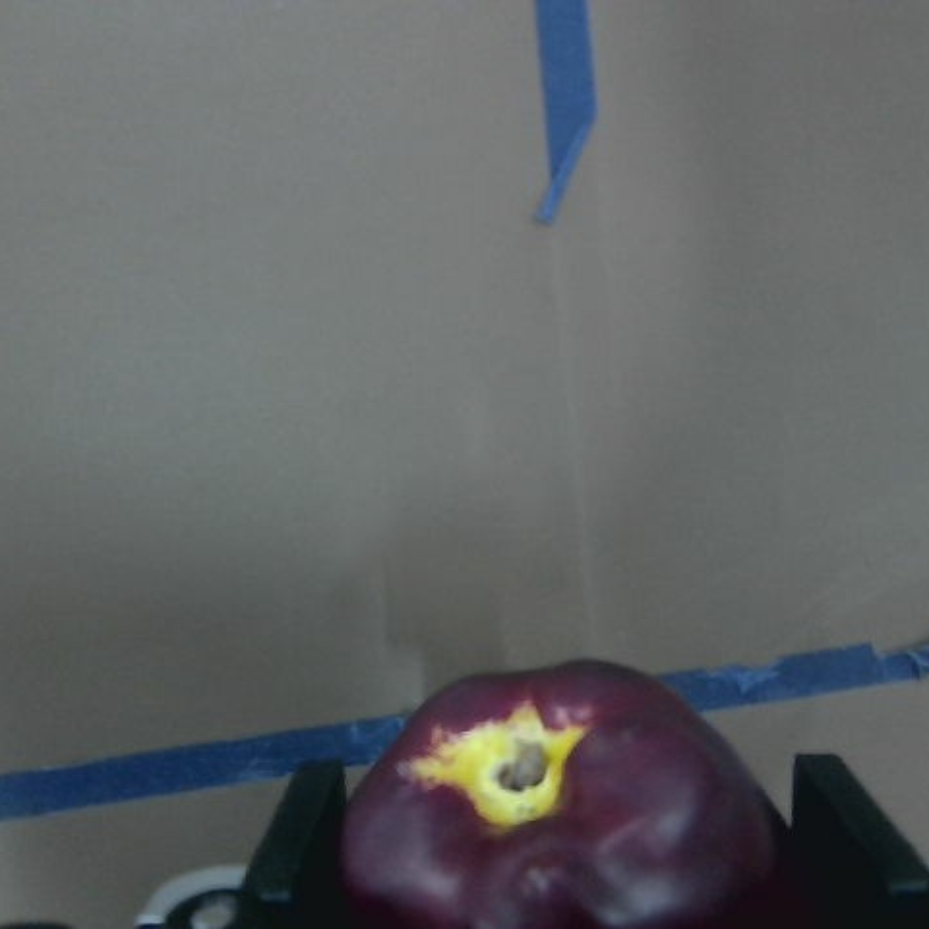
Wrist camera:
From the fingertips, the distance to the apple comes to 2.1 centimeters.
